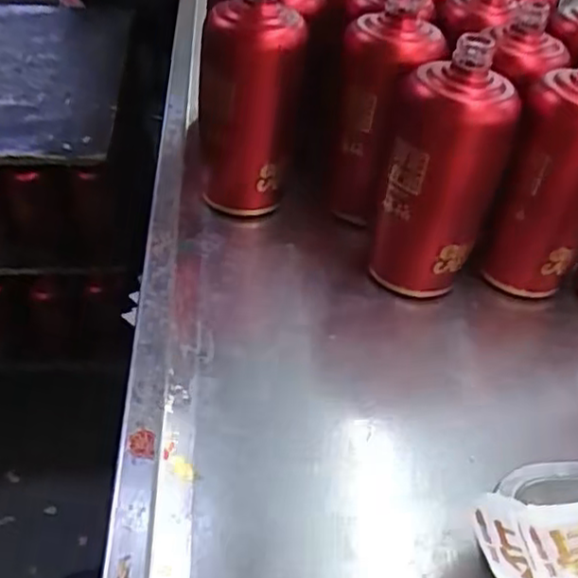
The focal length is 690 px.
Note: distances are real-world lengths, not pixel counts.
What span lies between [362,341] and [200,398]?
13.0 centimetres

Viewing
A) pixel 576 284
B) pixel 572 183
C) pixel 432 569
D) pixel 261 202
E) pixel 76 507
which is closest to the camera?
pixel 432 569

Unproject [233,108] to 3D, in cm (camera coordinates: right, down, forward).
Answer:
(-4.2, -13.7, 51.9)

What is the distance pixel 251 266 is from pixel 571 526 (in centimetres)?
29.8

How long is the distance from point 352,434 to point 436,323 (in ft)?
0.466

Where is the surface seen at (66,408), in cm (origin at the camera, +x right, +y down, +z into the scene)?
(-38.9, 20.9, 120.2)

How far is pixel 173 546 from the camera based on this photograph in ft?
1.199

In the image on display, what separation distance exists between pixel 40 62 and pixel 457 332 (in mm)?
955

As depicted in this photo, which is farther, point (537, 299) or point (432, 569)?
point (537, 299)

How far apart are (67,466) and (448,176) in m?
0.931

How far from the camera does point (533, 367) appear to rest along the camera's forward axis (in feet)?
1.707

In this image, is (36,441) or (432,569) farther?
(36,441)

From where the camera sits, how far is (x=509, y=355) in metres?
0.525

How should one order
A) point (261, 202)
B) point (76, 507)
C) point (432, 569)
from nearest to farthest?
point (432, 569) < point (261, 202) < point (76, 507)

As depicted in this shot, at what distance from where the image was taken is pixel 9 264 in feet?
3.618

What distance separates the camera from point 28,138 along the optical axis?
103.1 cm

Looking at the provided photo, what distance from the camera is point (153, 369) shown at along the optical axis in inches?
17.65

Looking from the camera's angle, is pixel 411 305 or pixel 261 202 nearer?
pixel 411 305

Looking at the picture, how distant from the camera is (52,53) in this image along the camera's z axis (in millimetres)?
1188

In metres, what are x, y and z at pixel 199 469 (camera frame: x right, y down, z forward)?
(-0.053, 0.106, 0.406)

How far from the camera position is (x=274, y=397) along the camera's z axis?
45.4 cm

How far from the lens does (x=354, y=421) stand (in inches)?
17.47

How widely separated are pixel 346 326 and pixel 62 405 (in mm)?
837
